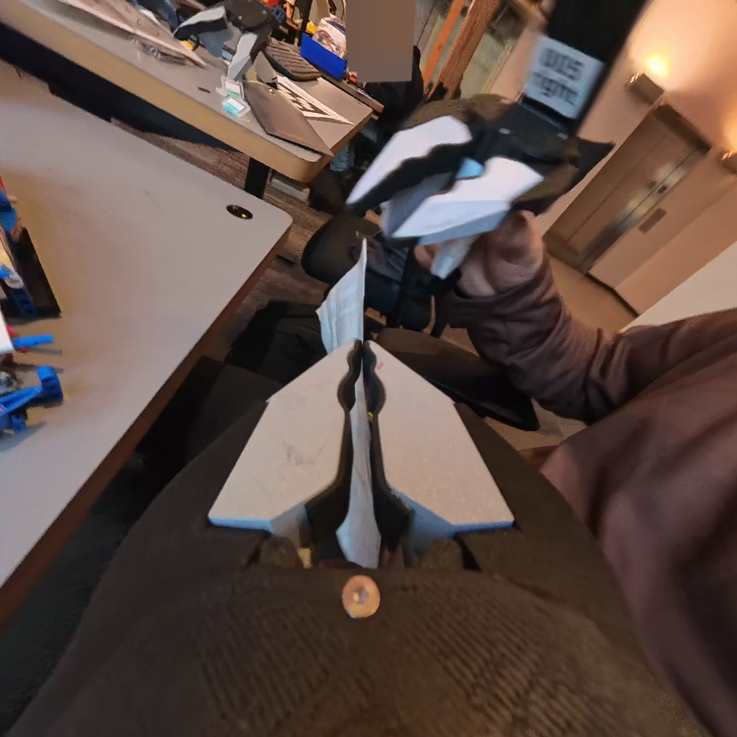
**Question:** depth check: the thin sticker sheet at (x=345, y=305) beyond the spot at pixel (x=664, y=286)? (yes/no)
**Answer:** No

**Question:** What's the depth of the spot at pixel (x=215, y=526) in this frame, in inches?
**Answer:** Around 2.5 inches

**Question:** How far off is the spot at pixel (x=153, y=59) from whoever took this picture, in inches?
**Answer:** Around 18.3 inches

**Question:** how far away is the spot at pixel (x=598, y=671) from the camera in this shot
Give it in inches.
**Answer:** Around 1.7 inches

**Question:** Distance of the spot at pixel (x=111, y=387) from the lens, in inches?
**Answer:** Around 8.1 inches

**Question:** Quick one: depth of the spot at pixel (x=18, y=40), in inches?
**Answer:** Around 16.4 inches

